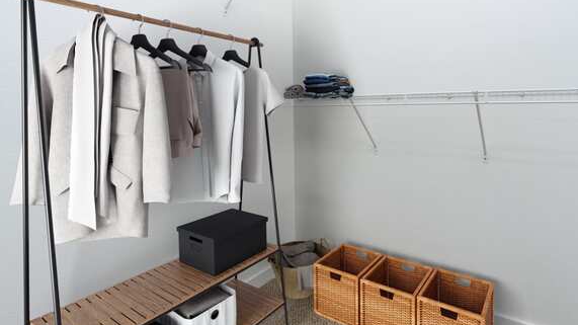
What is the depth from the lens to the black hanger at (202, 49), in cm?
160.4
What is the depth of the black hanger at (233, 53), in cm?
175.1
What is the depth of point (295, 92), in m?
2.199
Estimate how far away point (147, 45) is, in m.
1.413
